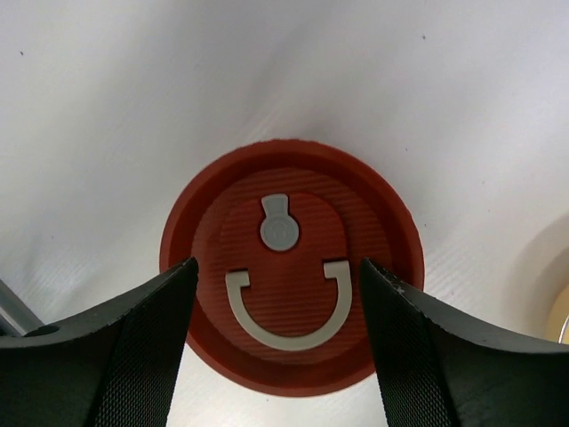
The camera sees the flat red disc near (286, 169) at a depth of 148 mm.
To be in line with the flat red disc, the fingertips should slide 5 mm to the right.
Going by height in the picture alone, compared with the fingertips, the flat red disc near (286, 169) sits higher.
